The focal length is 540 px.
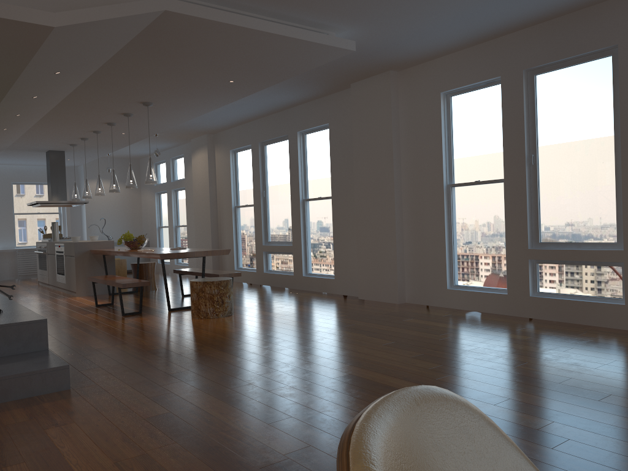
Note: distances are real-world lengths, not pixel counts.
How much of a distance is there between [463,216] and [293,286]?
3.26 metres

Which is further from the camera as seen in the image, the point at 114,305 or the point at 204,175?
the point at 204,175

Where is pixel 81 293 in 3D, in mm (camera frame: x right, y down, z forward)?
(-3543, 885, 8302)

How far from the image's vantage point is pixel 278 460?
7.34ft

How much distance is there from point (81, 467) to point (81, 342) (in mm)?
2788

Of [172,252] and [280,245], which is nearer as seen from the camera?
[172,252]

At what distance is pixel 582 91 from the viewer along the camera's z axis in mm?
4732

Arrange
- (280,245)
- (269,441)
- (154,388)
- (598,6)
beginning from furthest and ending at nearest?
(280,245)
(598,6)
(154,388)
(269,441)

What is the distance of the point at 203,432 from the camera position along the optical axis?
2.57m

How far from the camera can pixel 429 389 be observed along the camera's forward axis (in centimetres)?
76

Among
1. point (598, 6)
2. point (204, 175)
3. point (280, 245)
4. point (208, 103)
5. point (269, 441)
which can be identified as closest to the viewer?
point (269, 441)

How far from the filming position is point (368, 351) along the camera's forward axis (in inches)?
160

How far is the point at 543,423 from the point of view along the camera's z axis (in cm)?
252

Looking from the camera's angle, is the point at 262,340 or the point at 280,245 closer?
the point at 262,340

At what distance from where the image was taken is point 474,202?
567 cm

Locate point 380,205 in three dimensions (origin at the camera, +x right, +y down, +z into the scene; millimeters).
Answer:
(794, -362, 6493)

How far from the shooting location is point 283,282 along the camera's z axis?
845 centimetres

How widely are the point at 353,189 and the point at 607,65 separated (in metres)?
3.27

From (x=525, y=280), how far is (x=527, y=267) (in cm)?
13

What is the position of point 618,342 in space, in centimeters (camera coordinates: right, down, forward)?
(226, 80, 404)

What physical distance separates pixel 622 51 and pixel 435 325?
9.01 feet

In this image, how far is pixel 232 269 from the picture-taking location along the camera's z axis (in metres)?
9.75

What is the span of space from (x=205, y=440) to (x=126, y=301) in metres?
5.47
